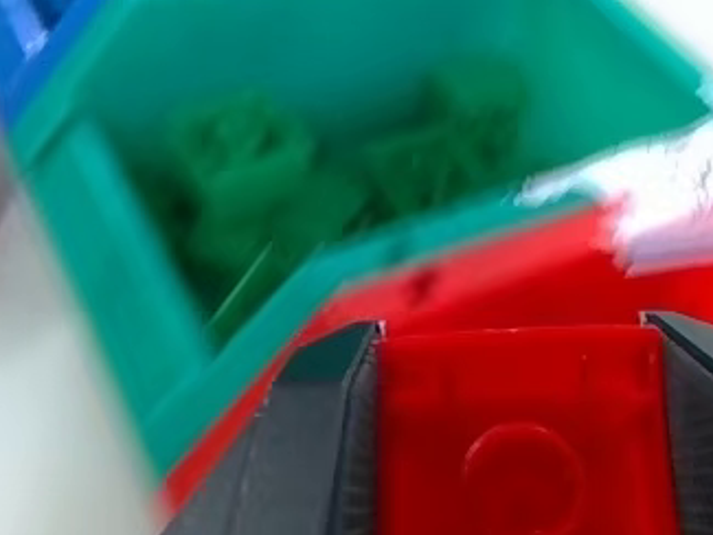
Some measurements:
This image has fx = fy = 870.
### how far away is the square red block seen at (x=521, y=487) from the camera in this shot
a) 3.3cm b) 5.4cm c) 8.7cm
c) 8.7cm

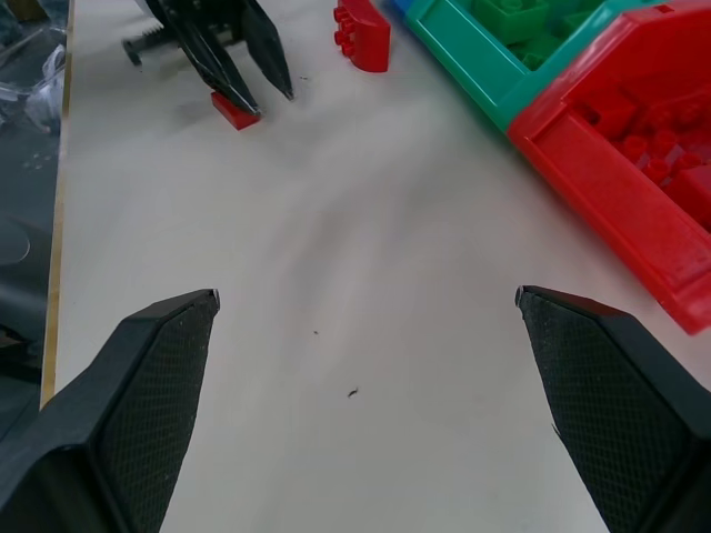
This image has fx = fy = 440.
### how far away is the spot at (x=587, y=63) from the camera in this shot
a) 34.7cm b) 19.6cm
b) 19.6cm

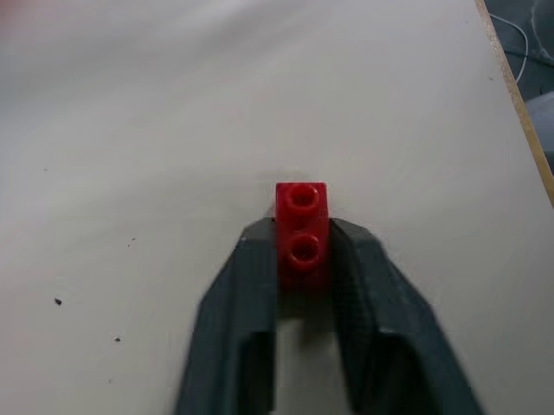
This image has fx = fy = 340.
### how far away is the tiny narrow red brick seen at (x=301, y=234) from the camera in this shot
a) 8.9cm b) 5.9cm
a) 8.9cm

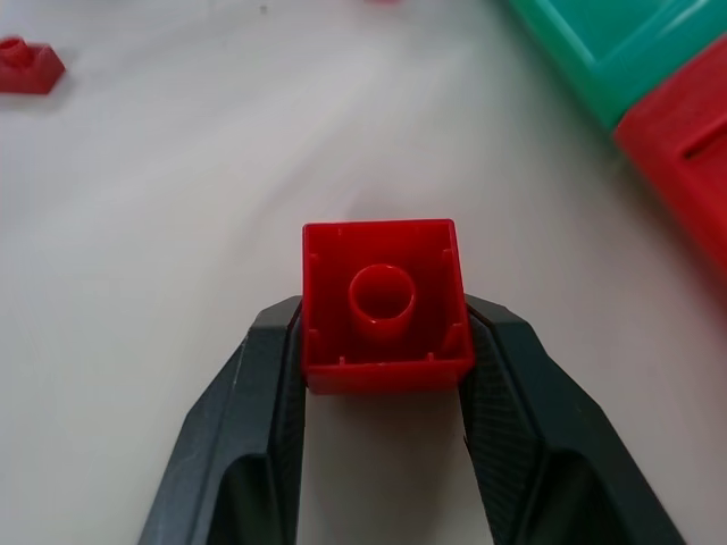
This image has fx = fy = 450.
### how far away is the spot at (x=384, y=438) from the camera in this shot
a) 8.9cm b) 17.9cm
a) 8.9cm

